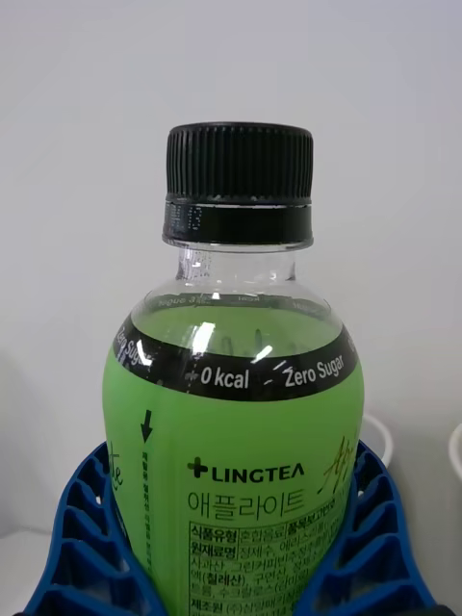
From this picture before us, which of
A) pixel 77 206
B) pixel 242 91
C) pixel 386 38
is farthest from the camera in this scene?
pixel 77 206

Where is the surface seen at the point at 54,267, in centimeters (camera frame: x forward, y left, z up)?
(52.6, 24.5, 5.9)

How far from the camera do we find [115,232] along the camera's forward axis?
470 mm

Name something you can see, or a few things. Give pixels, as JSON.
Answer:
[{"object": "green bottle", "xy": [232, 453]}]

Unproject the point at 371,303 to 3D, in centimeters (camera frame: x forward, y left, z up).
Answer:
(36.9, -13.9, 0.5)

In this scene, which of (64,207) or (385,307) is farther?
(64,207)

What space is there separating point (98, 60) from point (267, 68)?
19.4 cm

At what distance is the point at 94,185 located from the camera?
46.0cm

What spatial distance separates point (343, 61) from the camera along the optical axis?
0.336 meters

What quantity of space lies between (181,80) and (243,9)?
8.6 centimetres

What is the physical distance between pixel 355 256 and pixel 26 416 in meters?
0.603

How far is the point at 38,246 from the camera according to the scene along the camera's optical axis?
1.724 ft

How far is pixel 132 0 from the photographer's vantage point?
1.262 feet

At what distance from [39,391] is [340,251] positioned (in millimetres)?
526

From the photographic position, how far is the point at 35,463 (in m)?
0.682

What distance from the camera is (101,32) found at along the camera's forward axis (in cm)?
40.4

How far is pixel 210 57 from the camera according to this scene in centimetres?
37.3
